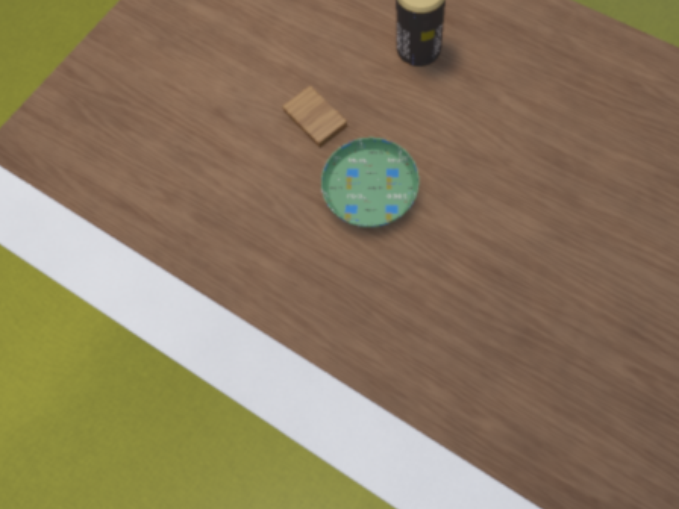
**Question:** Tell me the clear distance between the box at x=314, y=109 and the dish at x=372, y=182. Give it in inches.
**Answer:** About 1 inch.

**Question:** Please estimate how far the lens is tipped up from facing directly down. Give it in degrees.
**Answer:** About 20 degrees.

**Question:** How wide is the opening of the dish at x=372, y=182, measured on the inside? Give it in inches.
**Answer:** About 5 inches.

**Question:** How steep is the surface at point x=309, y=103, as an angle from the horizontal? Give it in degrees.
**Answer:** About 0 degrees.

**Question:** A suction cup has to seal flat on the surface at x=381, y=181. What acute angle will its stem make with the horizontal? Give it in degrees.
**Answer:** About 90 degrees.

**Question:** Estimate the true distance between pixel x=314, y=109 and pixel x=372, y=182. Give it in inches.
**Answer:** About 5 inches.

